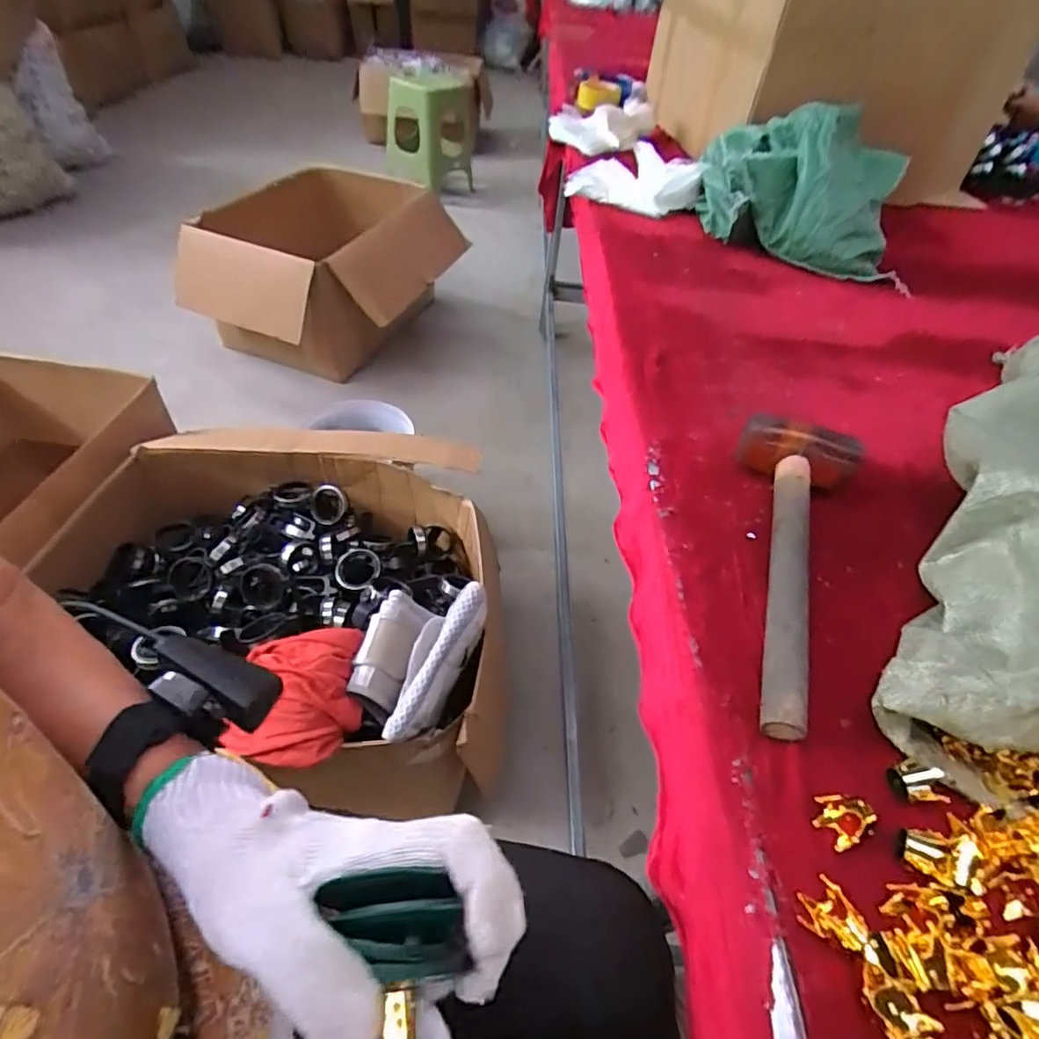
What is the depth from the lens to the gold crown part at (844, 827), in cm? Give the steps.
Edges: (811, 821), (877, 821)
Physical size across the view ~ 4.0 cm
Apparent size = 877 - 811 = 66 px
Focal length ~ 570 px
Distance = focal length * physical size / apparent size = 570 * 4.0 / 66 = 34.5 cm
